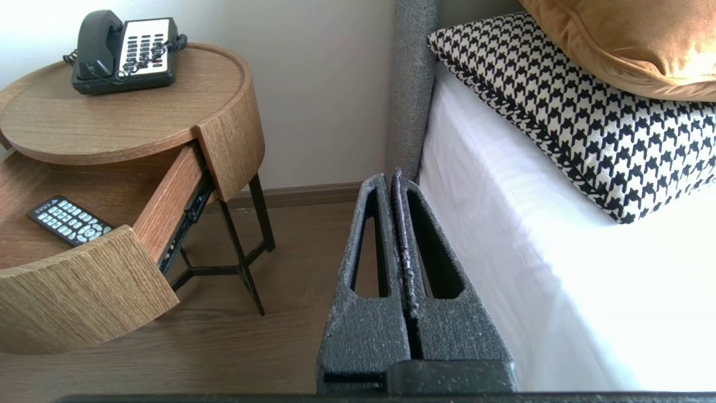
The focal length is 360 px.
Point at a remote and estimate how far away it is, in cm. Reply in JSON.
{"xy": [69, 220], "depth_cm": 49.9}
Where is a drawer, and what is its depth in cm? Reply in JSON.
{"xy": [83, 285], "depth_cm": 36.4}
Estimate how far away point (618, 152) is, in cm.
39.0
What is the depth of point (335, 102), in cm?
103.4
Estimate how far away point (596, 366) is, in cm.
31.2
